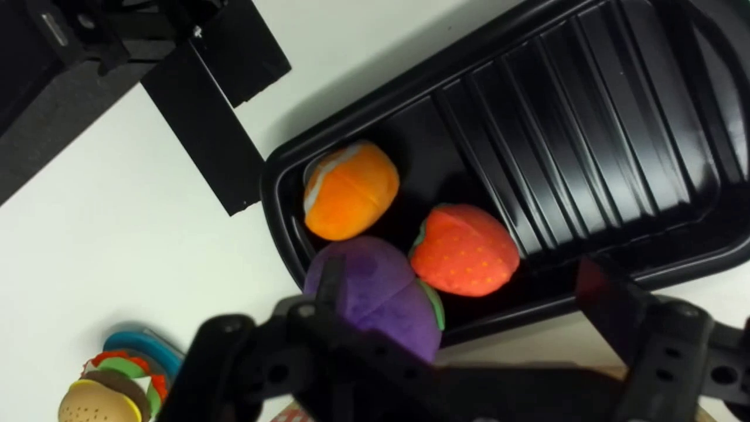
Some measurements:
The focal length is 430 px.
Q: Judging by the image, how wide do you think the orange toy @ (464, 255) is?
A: 2.0 in
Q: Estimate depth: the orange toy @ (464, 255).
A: 8.6 in
